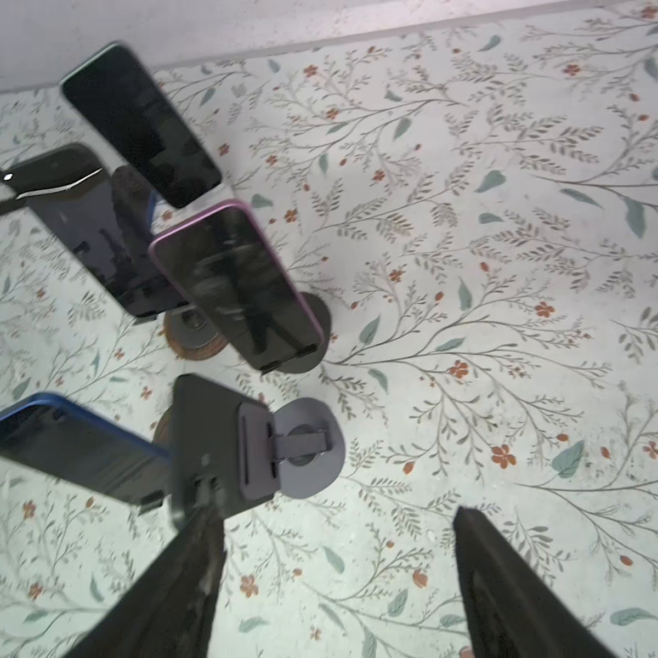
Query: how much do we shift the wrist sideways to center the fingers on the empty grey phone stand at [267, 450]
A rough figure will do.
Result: 0.05 metres to the left
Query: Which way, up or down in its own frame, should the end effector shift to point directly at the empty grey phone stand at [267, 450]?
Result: down
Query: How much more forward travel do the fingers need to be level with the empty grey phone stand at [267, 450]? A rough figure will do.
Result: 0.14 metres
